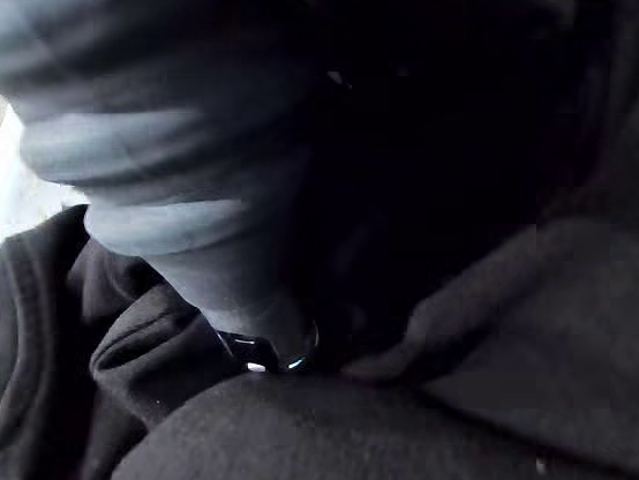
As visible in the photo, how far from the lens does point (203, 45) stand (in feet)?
0.153

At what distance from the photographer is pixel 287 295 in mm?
76

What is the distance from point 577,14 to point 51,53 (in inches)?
5.07

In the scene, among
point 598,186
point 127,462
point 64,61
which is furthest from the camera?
point 598,186

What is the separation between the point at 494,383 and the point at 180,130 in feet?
0.244

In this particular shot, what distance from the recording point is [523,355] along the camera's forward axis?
0.073 m

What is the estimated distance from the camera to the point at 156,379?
0.263ft

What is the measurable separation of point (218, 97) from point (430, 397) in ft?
0.223

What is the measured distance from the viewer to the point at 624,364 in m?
0.067

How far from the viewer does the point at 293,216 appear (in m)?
0.068

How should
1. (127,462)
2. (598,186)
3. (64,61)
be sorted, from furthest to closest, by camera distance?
(598,186) → (127,462) → (64,61)

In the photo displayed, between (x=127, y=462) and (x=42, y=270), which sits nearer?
(x=127, y=462)

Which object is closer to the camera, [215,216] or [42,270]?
[215,216]

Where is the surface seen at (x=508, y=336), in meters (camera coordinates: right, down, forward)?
(0.040, 0.021, 0.076)

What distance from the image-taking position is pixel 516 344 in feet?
0.246

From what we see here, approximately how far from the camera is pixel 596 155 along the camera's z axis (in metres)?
0.097

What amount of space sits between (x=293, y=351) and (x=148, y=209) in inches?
1.79

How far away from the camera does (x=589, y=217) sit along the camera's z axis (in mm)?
84

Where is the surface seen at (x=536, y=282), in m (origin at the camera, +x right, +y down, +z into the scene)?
(0.047, 0.009, 0.079)

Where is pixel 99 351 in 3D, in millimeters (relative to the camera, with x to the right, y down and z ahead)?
(-55, 28, 85)

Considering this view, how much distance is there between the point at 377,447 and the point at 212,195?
0.050m

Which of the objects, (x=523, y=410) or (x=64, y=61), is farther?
(x=523, y=410)
